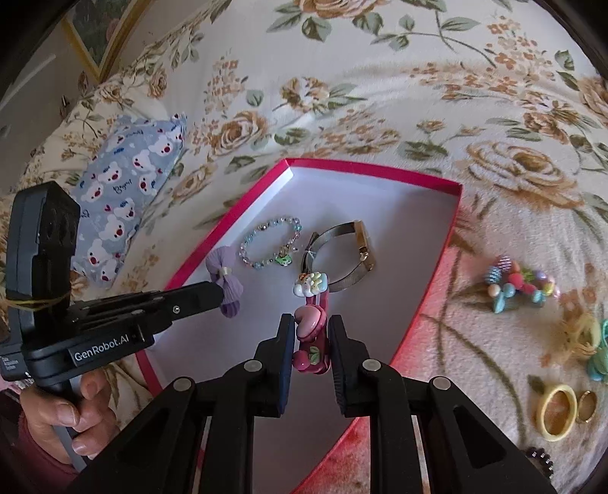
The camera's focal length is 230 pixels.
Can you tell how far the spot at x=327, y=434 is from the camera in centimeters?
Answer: 11.5
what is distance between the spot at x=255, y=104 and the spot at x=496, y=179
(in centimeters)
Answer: 47.6
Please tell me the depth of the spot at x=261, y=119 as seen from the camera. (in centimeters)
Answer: 43.1
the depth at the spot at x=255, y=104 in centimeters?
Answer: 42.2
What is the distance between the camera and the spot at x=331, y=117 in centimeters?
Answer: 36.7
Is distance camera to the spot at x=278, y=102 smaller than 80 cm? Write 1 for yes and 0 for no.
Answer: 1
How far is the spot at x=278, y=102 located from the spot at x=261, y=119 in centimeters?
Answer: 5.3
